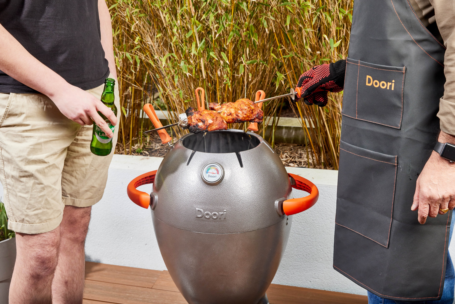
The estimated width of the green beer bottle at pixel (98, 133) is 0.06 meters.
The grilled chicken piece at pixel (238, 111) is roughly 0.07 meters across.
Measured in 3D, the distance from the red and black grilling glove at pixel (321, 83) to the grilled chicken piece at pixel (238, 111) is 0.26 meters.
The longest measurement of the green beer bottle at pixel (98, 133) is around 0.23 meters.
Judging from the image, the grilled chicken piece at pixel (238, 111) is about 0.17 meters long.
